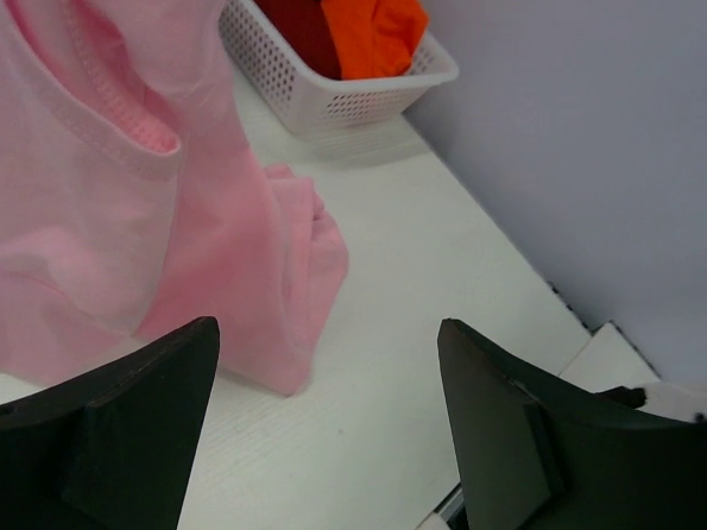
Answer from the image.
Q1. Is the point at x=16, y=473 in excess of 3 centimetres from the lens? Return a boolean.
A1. true

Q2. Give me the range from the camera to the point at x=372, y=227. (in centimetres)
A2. 52.7 centimetres

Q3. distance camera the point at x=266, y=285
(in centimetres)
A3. 32.9 centimetres

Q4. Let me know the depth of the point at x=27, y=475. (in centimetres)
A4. 6.0 centimetres

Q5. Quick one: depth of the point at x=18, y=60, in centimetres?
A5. 16.0 centimetres

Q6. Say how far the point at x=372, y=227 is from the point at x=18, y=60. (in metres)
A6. 0.393 metres

